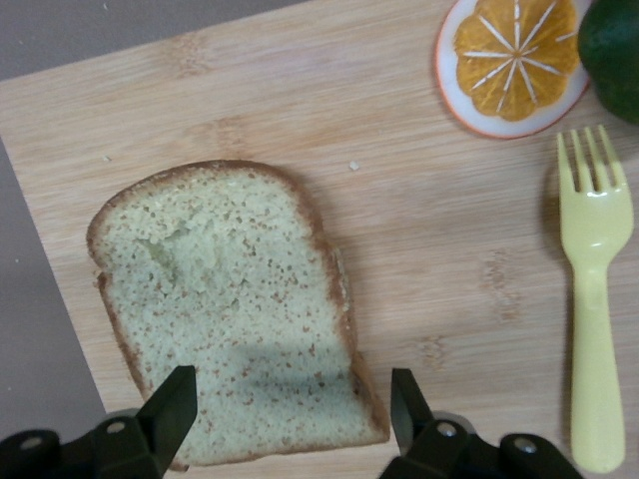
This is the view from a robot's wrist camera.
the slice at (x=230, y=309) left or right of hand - Left
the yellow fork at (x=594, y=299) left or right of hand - Right
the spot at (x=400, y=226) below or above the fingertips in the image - Above
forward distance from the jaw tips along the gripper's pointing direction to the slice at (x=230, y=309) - 1.3 centimeters
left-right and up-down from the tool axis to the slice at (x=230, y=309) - Left 3.0 centimeters; up 2.7 centimeters
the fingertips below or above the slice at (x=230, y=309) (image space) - Below
